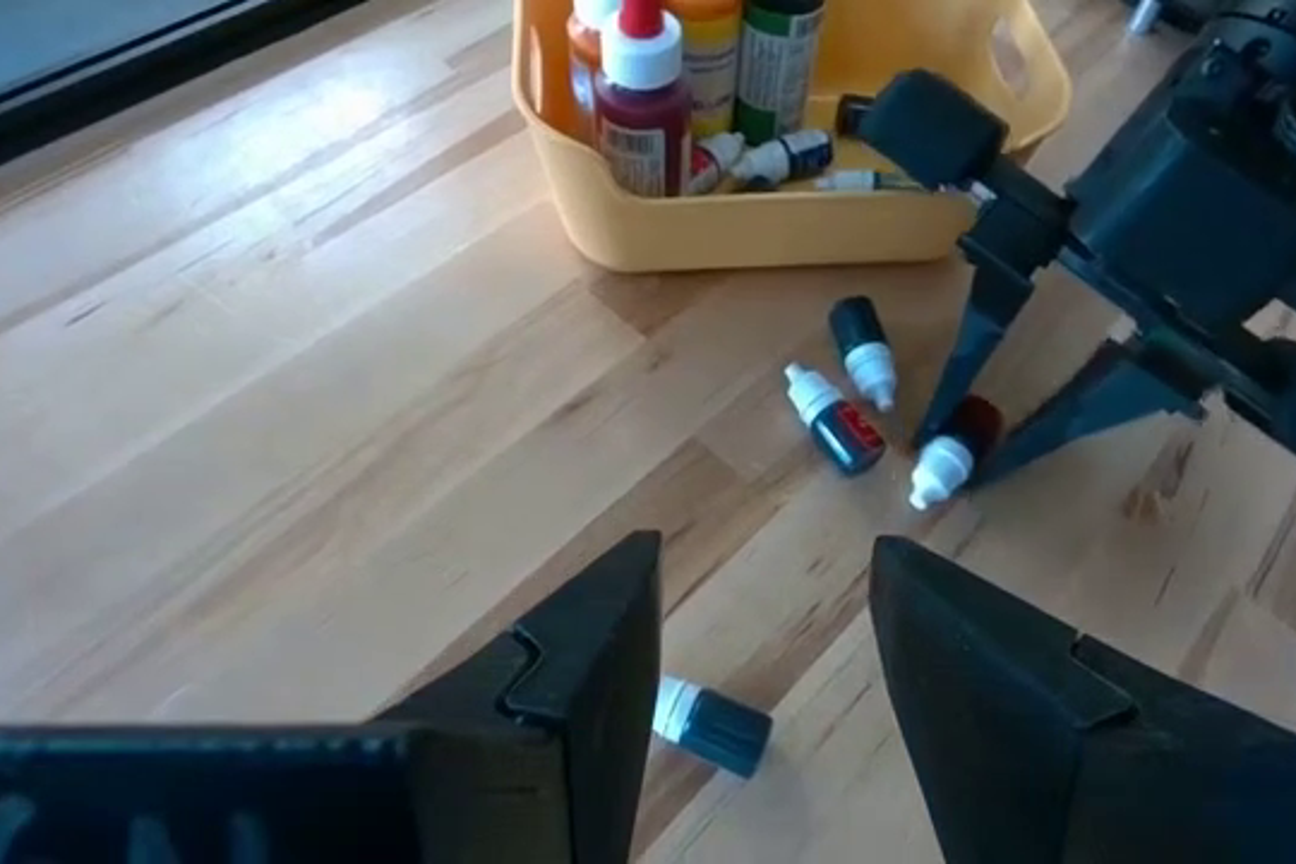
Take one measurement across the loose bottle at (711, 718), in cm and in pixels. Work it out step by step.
Actual size ≈ 1.9 cm
Endpoints: (695, 755), (723, 693)
Apparent size = √((723 - 695)² + (755 - 693)²) = 68 px
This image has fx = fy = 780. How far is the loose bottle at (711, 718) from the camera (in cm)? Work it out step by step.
Depth = focal length × actual size / apparent size = 780 × 1.9 / 68 = 21.8 cm
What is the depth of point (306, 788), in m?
0.034
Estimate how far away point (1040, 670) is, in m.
0.068
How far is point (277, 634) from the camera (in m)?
0.253
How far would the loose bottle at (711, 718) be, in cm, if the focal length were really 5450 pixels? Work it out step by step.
Depth = focal length × actual size / apparent size = 5450 × 1.9 / 68 = 152.3 cm
